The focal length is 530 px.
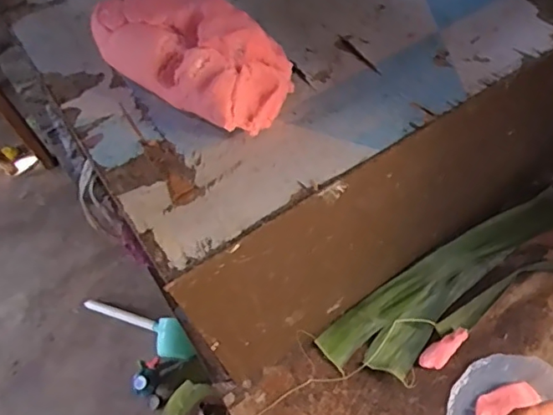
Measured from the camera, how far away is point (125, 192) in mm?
524

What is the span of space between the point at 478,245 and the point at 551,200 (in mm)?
128

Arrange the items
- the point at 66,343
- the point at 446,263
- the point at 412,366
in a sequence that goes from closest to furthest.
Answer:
the point at 412,366, the point at 446,263, the point at 66,343

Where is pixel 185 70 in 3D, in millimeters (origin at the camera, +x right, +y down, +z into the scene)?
(-82, -129, 526)

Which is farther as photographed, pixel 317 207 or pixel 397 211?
pixel 397 211

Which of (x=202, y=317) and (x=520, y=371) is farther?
(x=520, y=371)

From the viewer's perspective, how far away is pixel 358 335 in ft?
2.08

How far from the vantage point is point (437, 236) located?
0.66m

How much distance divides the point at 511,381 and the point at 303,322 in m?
0.25

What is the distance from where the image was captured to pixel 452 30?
0.58 meters

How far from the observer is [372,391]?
0.59 m

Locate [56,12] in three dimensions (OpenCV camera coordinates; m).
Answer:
(-0.275, -0.251, 0.745)

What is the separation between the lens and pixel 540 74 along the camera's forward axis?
1.766ft

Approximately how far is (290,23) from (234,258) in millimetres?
331

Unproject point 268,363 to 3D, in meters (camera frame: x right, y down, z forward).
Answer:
(-0.006, 0.185, 0.632)

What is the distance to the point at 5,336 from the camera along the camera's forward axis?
1712 millimetres

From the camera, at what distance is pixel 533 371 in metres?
0.56

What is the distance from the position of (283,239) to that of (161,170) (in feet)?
0.45

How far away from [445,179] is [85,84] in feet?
1.38

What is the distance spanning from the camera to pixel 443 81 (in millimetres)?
538

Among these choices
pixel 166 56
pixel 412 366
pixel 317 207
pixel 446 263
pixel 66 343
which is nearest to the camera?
pixel 317 207

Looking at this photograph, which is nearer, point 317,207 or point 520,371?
point 317,207

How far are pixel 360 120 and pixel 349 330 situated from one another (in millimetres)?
265
